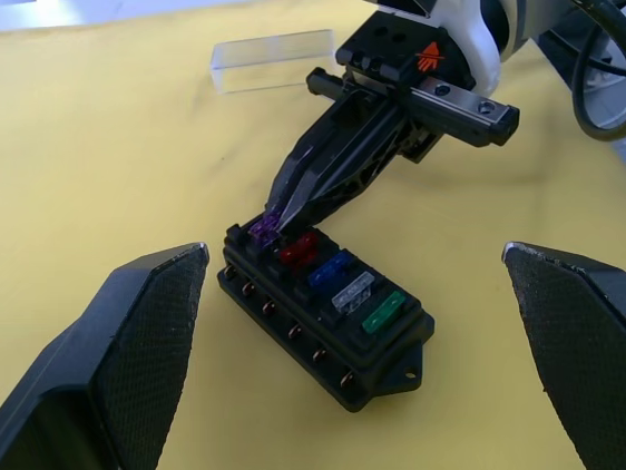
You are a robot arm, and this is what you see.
depth order pixel (448, 65) vs pixel (595, 369) - farther: pixel (448, 65)
3D dist pixel (595, 369) to the fuse box near (332, 319) (cm): 10.3
depth to the fuse box near (332, 319) (cm): 16.6
pixel (529, 332) observed depth (cm): 9.5
depth at pixel (495, 2) (cm): 17.2
